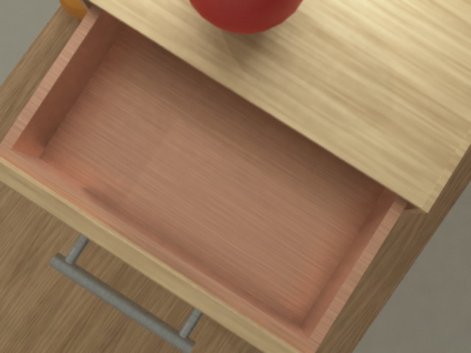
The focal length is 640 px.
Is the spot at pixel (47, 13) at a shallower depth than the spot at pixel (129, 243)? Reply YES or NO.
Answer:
NO
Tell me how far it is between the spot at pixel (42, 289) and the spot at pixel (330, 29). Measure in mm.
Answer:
The Euclidean distance from the spot at pixel (42, 289) to the spot at pixel (330, 29) measures 561 mm.
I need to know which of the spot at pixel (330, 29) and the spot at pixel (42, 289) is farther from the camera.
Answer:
Of the two, the spot at pixel (330, 29) and the spot at pixel (42, 289), the farther is the spot at pixel (42, 289).
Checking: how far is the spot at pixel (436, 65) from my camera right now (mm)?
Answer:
The depth of the spot at pixel (436, 65) is 407 mm.
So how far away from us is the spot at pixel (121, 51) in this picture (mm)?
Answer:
The depth of the spot at pixel (121, 51) is 490 mm.
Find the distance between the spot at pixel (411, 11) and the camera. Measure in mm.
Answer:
From the viewpoint of this photo, the spot at pixel (411, 11) is 409 mm away.
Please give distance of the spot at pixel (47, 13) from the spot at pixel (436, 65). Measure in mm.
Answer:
The spot at pixel (436, 65) lies at a distance from the spot at pixel (47, 13) of about 1552 mm.
